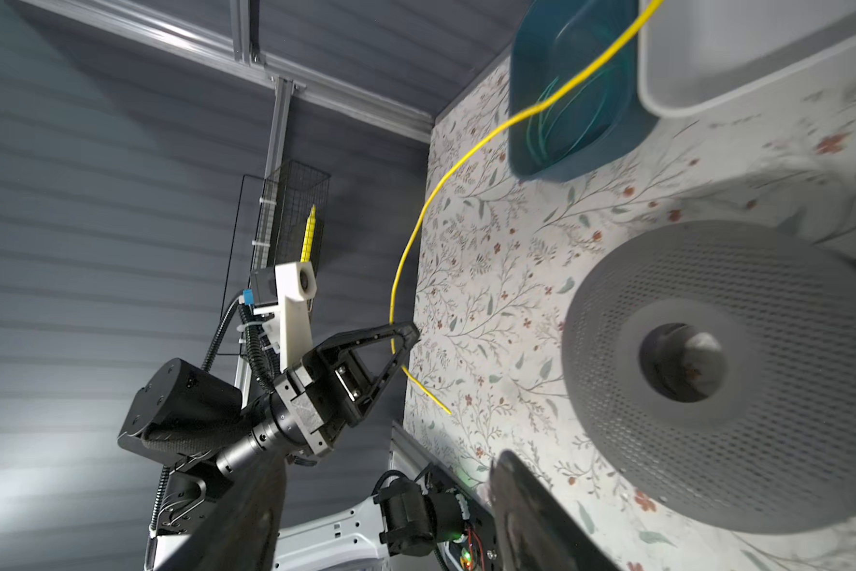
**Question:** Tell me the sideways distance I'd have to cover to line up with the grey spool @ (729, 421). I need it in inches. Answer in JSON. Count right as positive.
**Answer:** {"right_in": 8.9}

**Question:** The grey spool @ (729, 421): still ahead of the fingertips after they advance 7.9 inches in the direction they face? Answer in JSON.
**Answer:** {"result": false}

